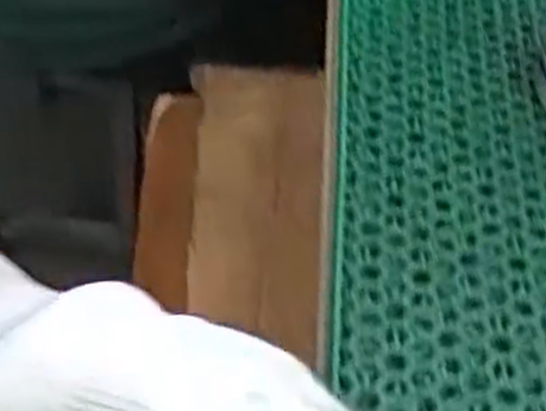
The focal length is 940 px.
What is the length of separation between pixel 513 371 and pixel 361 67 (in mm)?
183

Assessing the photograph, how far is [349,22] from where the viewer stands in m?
0.494

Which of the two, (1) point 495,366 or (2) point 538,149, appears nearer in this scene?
(1) point 495,366

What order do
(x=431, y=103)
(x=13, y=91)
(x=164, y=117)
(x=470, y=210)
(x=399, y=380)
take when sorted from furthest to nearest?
(x=13, y=91)
(x=164, y=117)
(x=431, y=103)
(x=470, y=210)
(x=399, y=380)

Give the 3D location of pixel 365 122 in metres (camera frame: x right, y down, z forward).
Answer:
(0.044, -0.039, 0.439)

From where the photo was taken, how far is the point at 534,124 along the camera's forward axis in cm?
44.8

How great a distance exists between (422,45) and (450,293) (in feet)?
0.518

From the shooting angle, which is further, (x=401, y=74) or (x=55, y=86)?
(x=55, y=86)

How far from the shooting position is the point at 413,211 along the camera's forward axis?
15.94 inches

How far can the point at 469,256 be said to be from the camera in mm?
390

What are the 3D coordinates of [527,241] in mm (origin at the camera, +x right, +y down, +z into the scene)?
(109, 15, 394)

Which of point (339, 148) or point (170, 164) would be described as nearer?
point (339, 148)

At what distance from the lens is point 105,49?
872mm

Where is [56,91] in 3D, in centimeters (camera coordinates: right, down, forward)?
(-22.0, -11.7, 99.6)

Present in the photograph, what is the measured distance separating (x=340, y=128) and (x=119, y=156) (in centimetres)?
65.0

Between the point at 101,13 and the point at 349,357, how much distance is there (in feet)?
1.868

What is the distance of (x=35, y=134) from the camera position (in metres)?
1.059

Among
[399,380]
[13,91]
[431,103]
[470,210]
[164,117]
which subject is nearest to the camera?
[399,380]

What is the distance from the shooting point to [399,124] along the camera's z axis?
1.433 ft

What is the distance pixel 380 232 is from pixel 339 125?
0.231 feet

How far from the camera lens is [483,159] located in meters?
0.426

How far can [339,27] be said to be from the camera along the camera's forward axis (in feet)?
1.621

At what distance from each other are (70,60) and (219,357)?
0.693 m
